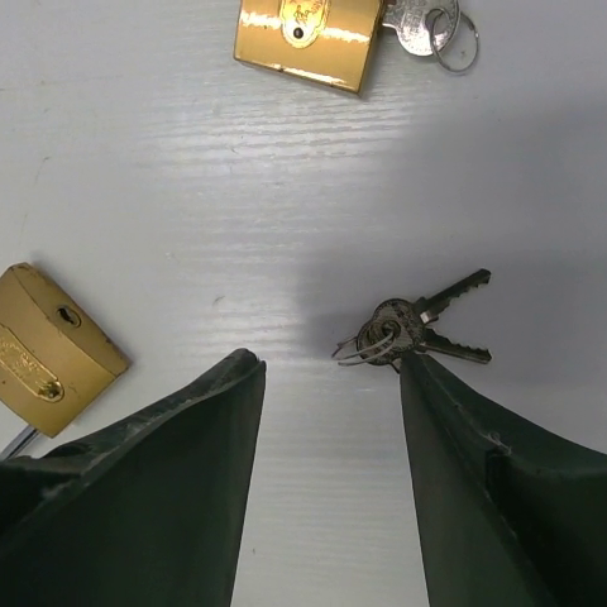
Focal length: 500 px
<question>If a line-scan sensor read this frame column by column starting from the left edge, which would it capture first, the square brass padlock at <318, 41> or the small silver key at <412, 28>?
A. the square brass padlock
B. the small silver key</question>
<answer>A.</answer>
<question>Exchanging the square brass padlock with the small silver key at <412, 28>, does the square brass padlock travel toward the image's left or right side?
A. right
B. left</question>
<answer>A.</answer>
